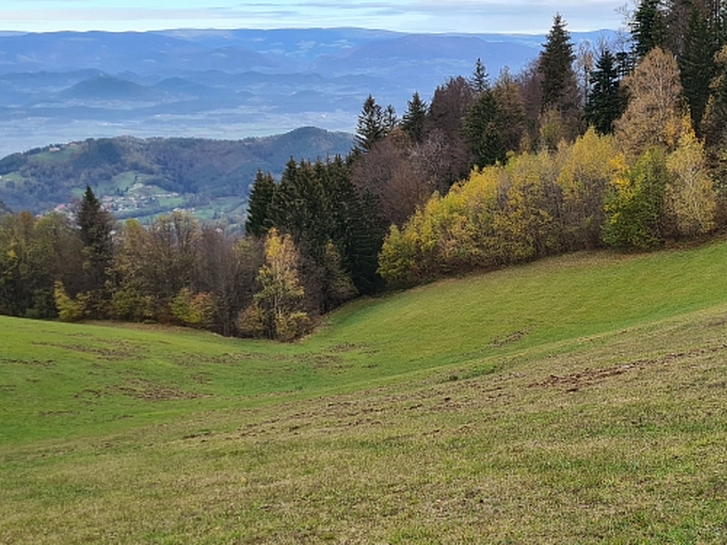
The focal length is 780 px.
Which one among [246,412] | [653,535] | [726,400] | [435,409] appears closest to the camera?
[653,535]

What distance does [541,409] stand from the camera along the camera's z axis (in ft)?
62.9

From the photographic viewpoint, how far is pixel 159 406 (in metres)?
38.8

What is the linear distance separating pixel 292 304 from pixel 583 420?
57.8 m

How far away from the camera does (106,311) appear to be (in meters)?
83.4

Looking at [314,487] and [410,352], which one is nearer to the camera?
[314,487]

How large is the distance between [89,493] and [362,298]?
201 feet

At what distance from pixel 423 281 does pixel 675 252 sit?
86.2 ft

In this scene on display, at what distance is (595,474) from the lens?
12895 millimetres

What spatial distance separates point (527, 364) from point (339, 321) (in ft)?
145

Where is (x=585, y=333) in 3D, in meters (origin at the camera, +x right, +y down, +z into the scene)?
(12.47, 3.44, 42.14)

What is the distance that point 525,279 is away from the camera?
207 ft

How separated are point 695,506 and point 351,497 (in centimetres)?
643

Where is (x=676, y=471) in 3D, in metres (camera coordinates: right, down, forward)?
(5.19, 3.32, 12.06)

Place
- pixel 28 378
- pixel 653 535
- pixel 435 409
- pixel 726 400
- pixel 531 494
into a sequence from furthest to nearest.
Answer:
pixel 28 378, pixel 435 409, pixel 726 400, pixel 531 494, pixel 653 535

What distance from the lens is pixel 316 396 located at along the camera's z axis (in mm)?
35821

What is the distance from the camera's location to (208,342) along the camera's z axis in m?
62.4

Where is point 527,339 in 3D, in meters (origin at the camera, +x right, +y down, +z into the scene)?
(9.75, 4.00, 45.08)

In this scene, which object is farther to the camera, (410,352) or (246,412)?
(410,352)

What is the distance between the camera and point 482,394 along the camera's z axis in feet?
78.5

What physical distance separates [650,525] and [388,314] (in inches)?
2219

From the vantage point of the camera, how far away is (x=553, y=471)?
1353 cm

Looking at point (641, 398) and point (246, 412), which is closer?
point (641, 398)
